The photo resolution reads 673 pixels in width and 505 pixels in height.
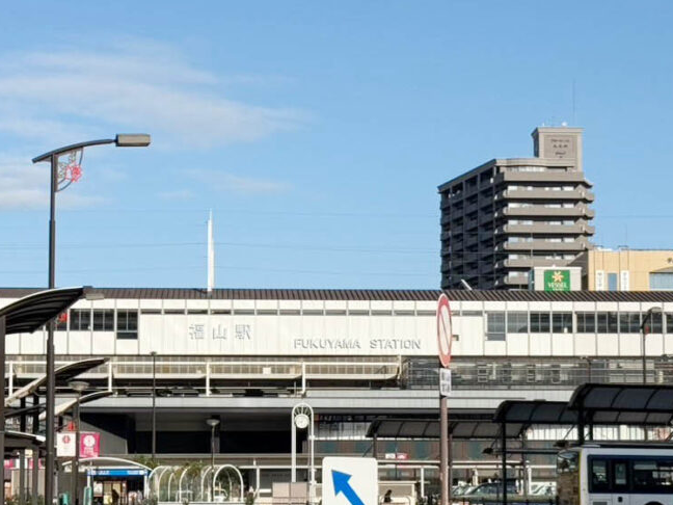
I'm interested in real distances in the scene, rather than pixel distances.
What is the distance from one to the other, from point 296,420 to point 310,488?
673 centimetres

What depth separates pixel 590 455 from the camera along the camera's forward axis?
57522 millimetres

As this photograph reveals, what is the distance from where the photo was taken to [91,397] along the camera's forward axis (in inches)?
1420

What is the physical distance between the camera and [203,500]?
232 ft

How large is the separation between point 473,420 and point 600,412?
967 cm

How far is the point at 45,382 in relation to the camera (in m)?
30.8

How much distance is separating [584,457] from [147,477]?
96.7 feet

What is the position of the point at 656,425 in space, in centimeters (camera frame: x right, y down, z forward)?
(1381, 745, 6630)

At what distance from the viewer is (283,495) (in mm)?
73569

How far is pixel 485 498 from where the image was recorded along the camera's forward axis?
72.3 m

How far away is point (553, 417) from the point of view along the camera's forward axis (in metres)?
63.1

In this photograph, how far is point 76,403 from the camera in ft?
114

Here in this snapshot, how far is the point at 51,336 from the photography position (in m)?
29.1

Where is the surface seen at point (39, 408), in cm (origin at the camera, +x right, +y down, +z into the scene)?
(-592, 313, 3112)

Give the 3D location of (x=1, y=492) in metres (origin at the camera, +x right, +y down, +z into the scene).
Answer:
(-4.82, 3.45, 22.40)
